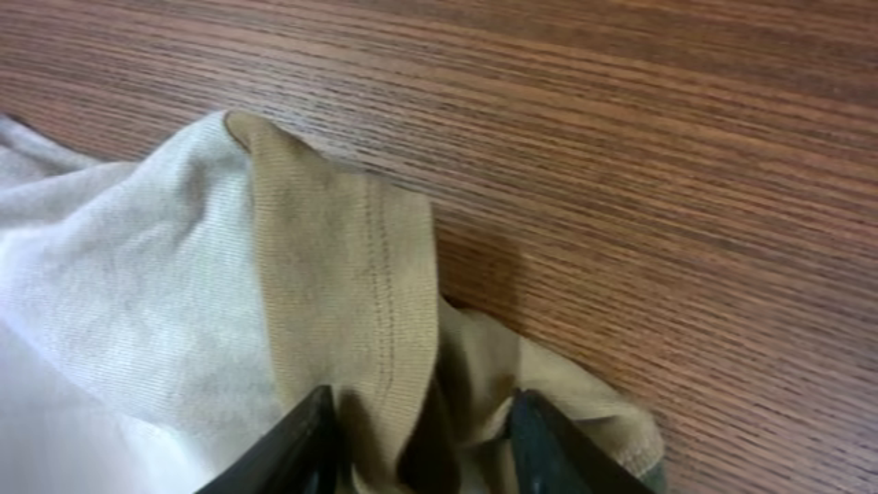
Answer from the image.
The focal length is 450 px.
Sideways move to line up with the cloth at (x=217, y=266), please. Use centimetres. No need to be exact. Answer in JSON. Count right as positive.
Answer:
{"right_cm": -5}
Need depth of the cloth at (x=217, y=266) from the camera. Use centimetres. No need to be exact. Answer in JSON.
Answer:
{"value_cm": 11}
on the wrist cam picture how far up or down is the cloth at (x=217, y=266) from where the fingers aim
Use centimetres. No need to be exact. Answer in JSON. Positive means up.
Answer:
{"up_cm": 2}
